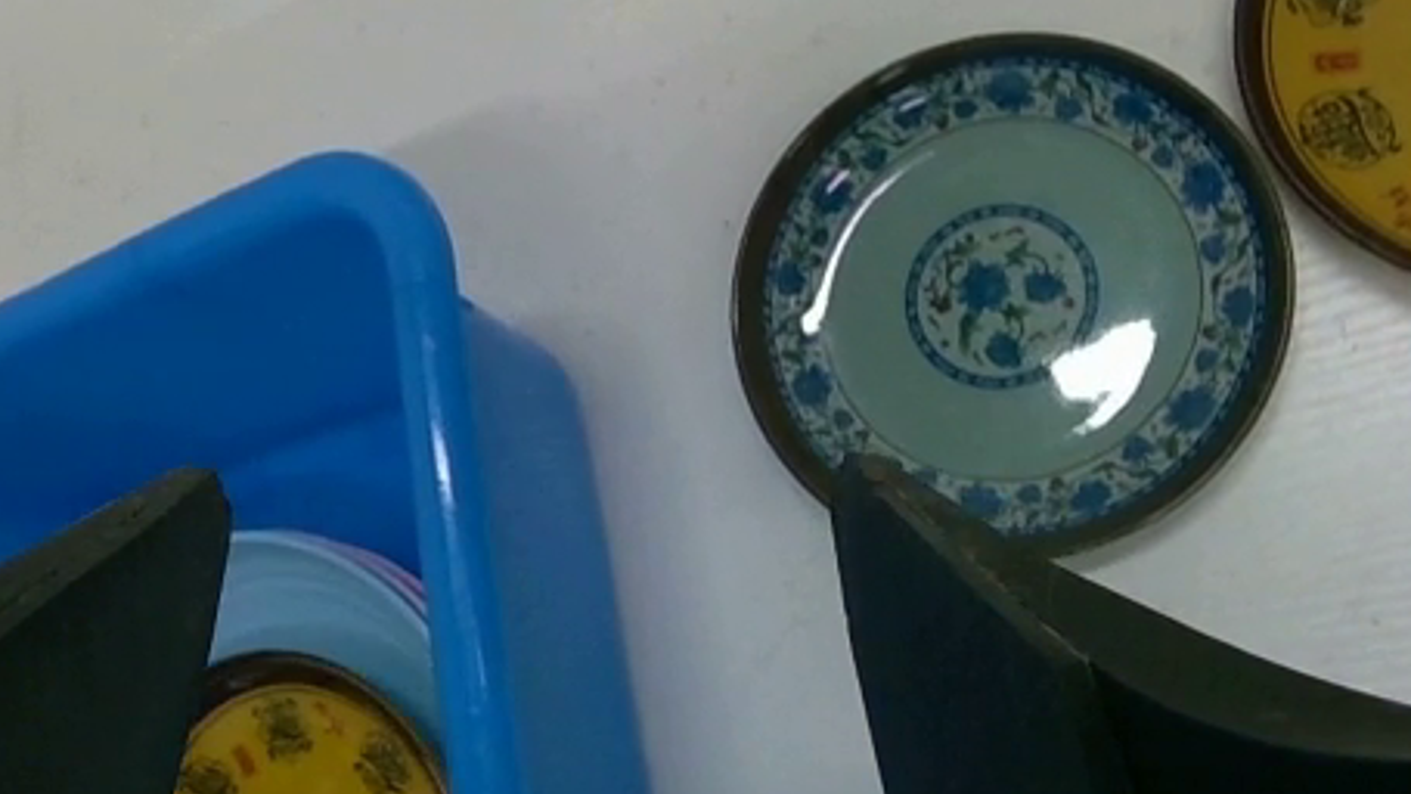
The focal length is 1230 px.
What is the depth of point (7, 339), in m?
0.380
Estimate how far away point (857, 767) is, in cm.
34.6
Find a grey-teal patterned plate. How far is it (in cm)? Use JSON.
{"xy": [1015, 271], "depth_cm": 34.7}
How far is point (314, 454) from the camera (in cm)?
46.6
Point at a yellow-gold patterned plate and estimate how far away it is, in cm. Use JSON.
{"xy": [1393, 17], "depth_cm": 31.1}
